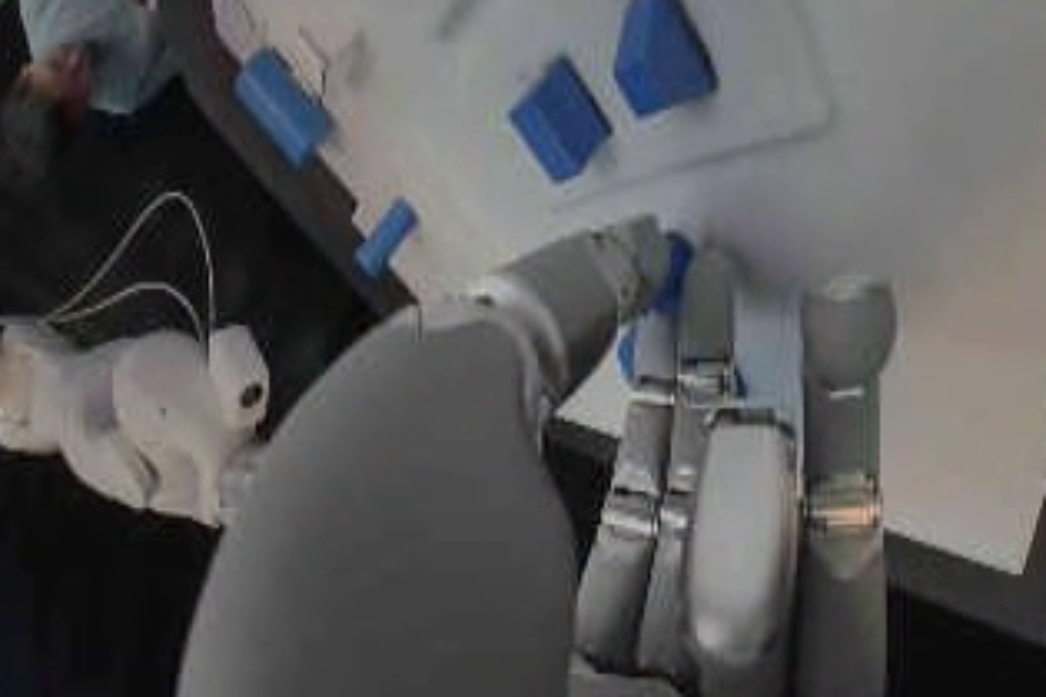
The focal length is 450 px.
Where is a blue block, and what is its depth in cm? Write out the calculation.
Location: (662, 61)
Edges: (631, 5), (682, 106)
Size in pixels = sqrt((682 - 631)^2 + (106 - 5)^2) = 113 px
Real size: about 2.0 cm
Distance = focal length * real size / size in pixels = 450 * 2.0 / 113 = 8.0 cm
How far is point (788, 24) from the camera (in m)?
0.068
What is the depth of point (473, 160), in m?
0.178
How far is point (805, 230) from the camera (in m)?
0.102
